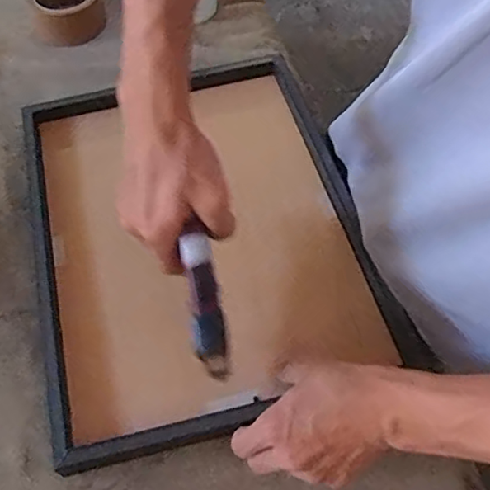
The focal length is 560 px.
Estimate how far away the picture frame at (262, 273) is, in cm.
55.5
